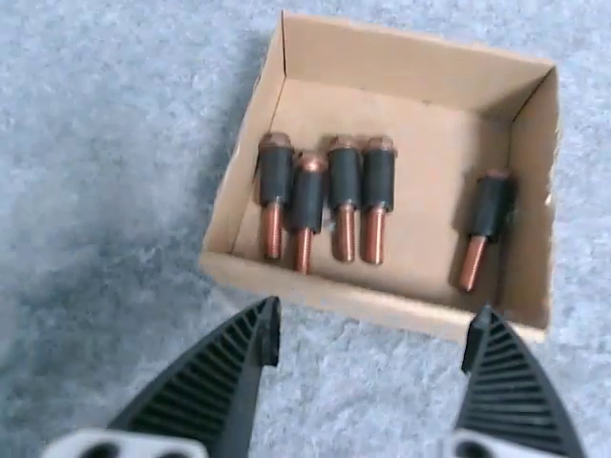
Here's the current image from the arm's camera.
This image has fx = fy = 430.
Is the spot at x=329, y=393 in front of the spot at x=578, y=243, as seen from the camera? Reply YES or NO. YES
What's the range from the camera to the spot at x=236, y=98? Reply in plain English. Somewhere near 11 in.
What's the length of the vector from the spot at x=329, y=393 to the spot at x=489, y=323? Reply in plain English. Roughly 5 in.
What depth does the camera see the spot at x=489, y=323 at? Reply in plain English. I'd estimate 4 in.
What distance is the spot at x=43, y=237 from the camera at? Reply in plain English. Looks like 9 in.
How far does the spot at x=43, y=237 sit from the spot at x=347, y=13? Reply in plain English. Best guess: 10 in.
